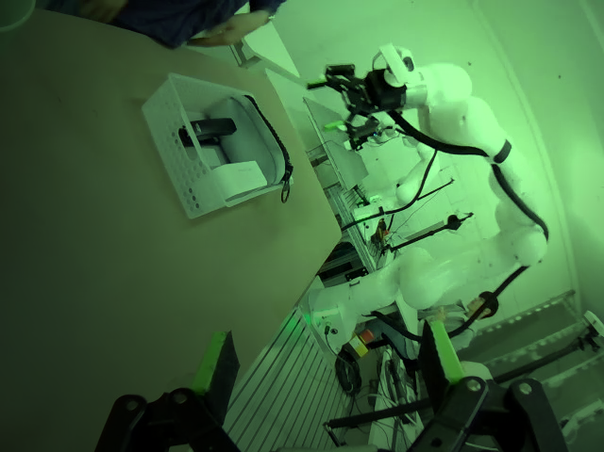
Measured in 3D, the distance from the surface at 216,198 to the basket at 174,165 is 8.4 centimeters.
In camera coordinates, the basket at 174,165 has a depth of 46.3 centimeters.
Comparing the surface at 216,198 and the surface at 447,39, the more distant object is the surface at 447,39.
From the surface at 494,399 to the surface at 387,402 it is 110.0 centimeters.
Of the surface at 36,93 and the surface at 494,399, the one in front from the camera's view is the surface at 494,399.
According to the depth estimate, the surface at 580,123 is 184.3 centimeters from the camera.
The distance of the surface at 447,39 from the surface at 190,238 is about 328.5 centimeters.
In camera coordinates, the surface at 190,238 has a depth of 46.7 centimeters.
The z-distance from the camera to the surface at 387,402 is 102.5 centimeters.
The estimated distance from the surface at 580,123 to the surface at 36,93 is 290.2 centimeters.
